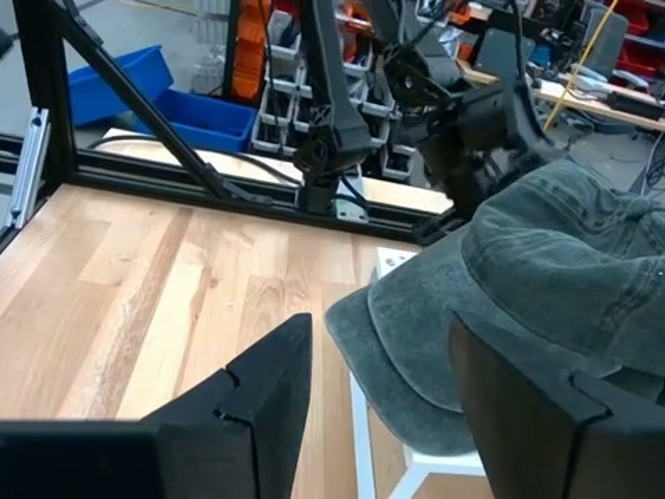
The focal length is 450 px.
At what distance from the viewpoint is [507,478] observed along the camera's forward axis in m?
0.076

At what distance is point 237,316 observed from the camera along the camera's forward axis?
0.514m

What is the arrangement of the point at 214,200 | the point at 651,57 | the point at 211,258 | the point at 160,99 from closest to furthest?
1. the point at 211,258
2. the point at 214,200
3. the point at 160,99
4. the point at 651,57

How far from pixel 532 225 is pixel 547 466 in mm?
228

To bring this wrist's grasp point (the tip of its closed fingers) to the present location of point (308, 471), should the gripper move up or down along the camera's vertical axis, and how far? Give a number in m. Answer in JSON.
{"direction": "down", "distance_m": 0.178}

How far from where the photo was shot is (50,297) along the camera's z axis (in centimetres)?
47.4

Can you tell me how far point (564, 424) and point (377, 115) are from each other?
2.306m

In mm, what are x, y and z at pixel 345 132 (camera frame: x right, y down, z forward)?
(18, -157, 600)

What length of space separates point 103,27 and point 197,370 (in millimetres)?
3778

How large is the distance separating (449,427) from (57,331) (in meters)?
0.386

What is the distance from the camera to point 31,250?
1.698 ft

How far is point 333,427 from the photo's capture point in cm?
43.3

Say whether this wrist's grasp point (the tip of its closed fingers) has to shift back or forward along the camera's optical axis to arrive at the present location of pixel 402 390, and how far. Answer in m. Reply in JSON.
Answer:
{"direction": "forward", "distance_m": 0.172}

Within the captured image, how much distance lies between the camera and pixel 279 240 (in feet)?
2.099

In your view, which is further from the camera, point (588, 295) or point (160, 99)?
point (160, 99)

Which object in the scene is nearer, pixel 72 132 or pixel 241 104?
pixel 72 132

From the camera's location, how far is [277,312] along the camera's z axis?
1.749 feet

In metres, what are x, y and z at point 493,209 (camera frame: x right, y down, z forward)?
(0.105, -0.026, 0.290)

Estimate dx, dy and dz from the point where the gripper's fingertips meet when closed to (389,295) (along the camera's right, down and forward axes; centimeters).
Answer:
(2.8, 1.3, 19.9)

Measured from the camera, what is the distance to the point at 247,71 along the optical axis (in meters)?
2.560

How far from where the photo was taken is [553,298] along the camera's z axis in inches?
10.14

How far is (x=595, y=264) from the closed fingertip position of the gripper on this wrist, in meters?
0.192

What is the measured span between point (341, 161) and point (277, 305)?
0.215 metres

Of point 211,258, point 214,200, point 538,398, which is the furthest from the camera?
point 214,200

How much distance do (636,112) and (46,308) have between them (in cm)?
267.3

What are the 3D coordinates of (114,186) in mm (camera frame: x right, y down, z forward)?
(-309, -89, 634)

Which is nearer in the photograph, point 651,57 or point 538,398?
point 538,398
